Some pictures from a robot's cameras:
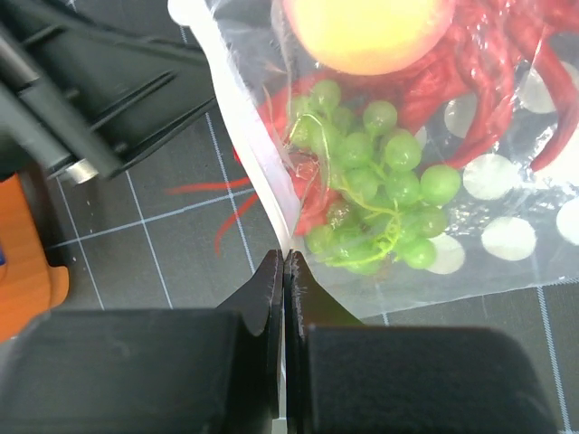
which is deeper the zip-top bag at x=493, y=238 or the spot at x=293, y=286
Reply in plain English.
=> The zip-top bag at x=493, y=238 is farther.
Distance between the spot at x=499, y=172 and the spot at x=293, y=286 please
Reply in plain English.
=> About 177 millimeters.
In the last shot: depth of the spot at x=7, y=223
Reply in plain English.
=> The depth is 358 millimeters.
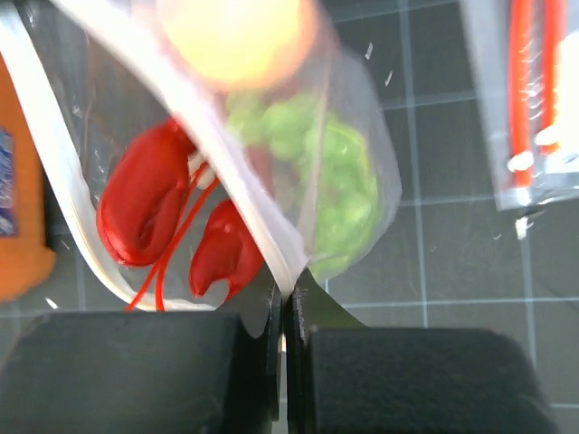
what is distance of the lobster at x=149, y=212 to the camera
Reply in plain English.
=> Around 157 millimeters.
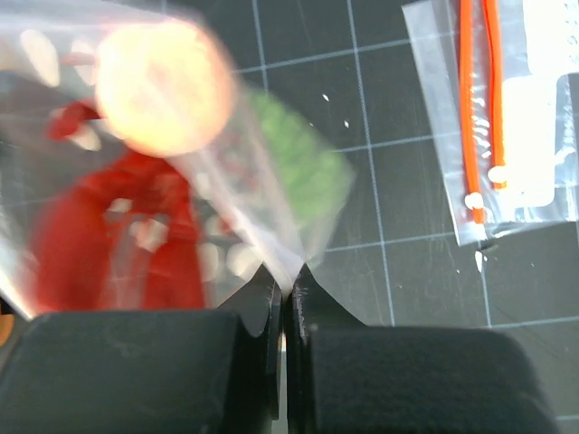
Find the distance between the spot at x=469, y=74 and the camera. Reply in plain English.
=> I'd say 374 millimeters.
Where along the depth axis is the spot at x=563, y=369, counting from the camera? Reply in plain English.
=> Around 381 millimeters.
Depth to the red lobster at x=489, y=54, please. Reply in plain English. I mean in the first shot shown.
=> The camera is 199 millimeters from the red lobster at x=489, y=54.
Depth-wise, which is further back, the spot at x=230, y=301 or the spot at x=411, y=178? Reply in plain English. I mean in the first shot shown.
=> I think the spot at x=411, y=178.
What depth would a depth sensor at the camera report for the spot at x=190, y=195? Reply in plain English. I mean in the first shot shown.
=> I'd estimate 322 millimeters.
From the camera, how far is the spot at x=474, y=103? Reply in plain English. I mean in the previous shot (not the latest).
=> Depth: 371 millimeters.
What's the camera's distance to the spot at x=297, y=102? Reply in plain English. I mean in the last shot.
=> Its depth is about 396 millimeters.
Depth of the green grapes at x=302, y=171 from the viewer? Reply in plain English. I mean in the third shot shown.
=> 397 millimeters from the camera.
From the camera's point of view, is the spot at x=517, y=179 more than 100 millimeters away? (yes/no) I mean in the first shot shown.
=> yes
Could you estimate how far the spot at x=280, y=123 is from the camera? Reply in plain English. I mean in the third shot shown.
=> It's about 397 millimeters away.
